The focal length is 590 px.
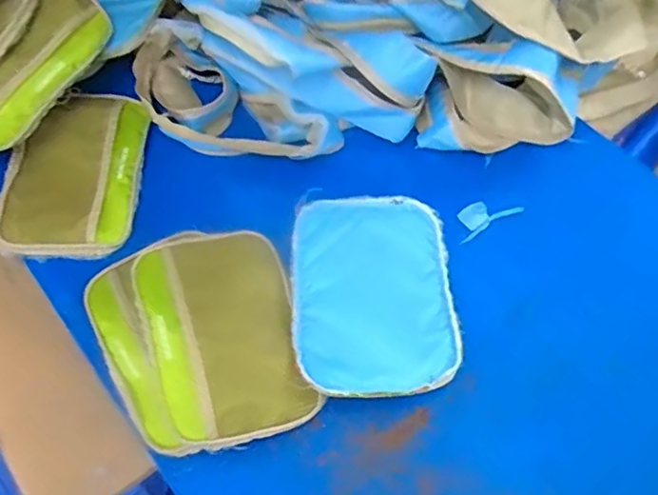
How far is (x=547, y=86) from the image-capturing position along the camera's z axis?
0.57 metres

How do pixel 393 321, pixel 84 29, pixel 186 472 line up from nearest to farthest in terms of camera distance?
pixel 186 472 < pixel 393 321 < pixel 84 29

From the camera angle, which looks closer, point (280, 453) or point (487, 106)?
point (280, 453)

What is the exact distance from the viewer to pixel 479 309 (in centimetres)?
54.9

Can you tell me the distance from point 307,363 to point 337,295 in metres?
0.07

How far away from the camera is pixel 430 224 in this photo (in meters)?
0.57

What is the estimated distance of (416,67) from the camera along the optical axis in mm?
551

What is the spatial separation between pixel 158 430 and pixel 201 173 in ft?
0.91

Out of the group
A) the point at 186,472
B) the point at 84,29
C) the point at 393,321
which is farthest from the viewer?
the point at 84,29

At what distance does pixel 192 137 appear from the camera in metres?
0.61

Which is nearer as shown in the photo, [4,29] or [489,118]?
[4,29]

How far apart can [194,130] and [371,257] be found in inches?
8.91

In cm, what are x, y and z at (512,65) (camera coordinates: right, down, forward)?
(17.5, -17.4, 56.4)

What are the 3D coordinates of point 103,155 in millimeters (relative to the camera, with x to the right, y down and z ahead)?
(-223, -91, 583)

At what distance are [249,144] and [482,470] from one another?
1.281ft

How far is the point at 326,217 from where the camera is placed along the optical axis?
0.57m

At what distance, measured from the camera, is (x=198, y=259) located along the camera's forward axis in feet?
1.75

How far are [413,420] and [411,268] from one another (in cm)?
13.9

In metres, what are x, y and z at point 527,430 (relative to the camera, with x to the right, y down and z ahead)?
(0.168, 0.155, 0.501)

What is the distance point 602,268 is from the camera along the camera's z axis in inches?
22.63

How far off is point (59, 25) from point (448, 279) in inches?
17.54

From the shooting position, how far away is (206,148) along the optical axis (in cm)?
62.6

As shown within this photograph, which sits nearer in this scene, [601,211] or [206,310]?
[206,310]
